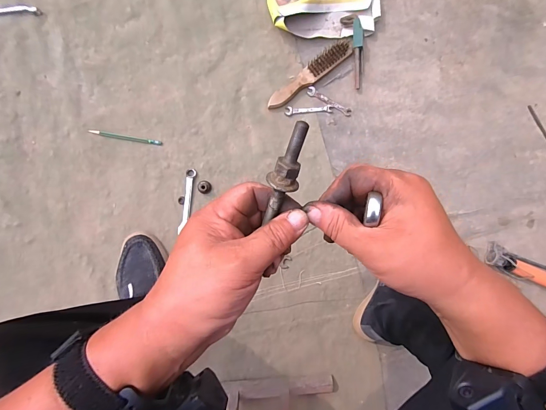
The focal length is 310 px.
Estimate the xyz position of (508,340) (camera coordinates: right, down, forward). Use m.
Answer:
(0.154, 0.088, 0.185)

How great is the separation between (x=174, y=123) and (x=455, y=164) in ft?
2.242

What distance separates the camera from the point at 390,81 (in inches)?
29.88

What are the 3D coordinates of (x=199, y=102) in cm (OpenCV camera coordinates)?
(-16.8, -23.9, 73.7)

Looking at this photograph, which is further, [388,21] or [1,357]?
[388,21]

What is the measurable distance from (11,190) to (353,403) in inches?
34.89

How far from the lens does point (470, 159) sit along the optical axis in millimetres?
729

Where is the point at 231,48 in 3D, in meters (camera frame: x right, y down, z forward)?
(-0.095, -0.373, 0.744)

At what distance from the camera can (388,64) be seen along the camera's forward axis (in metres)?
0.759

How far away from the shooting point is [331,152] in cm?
73.9

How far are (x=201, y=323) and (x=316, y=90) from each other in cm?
67.0

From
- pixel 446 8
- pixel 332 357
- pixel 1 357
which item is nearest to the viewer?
pixel 1 357

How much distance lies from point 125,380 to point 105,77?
724mm

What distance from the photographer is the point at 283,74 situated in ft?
2.438

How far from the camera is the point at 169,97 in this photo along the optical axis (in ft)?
2.403

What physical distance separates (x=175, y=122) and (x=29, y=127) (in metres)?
0.299

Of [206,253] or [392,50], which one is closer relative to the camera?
[206,253]

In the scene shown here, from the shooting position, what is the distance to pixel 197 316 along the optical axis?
0.653 feet

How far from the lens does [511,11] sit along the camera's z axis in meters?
0.784

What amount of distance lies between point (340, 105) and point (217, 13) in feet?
1.198

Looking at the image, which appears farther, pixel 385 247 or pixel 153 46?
pixel 153 46

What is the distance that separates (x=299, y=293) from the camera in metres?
0.721

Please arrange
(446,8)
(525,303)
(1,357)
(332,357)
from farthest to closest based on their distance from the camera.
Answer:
(446,8), (332,357), (1,357), (525,303)
